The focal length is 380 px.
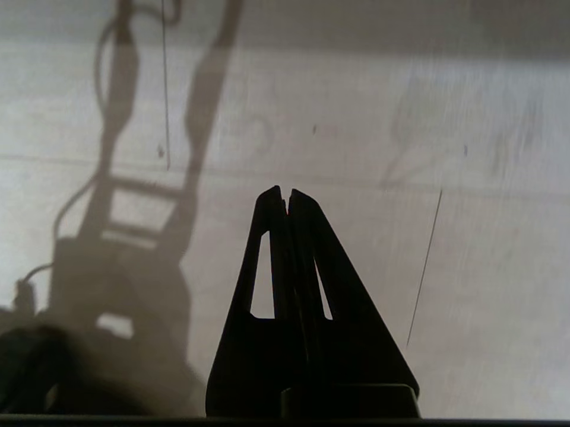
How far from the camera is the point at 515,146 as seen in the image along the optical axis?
1.266 ft

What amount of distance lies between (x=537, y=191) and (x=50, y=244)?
560 mm

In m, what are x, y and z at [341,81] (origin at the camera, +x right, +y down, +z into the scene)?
(0.054, -0.129, 0.378)

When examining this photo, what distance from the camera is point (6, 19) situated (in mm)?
377

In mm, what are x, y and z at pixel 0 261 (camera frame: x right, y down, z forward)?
(-381, 64, 482)

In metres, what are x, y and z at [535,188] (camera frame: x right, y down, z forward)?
(0.249, -0.025, 0.398)

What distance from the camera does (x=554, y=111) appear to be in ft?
1.22

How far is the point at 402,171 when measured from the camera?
0.40m

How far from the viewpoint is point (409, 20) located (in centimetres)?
35.5

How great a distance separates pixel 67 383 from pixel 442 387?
1.650ft

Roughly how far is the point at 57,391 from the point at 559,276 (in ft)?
2.05

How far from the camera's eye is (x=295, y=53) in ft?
1.22

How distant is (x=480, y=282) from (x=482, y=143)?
0.508ft

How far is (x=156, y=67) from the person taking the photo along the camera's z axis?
0.39 metres

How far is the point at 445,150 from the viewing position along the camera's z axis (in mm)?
392

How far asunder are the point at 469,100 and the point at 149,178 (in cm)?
34.0

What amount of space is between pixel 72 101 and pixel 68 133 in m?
0.04

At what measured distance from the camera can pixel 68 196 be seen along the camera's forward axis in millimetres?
443
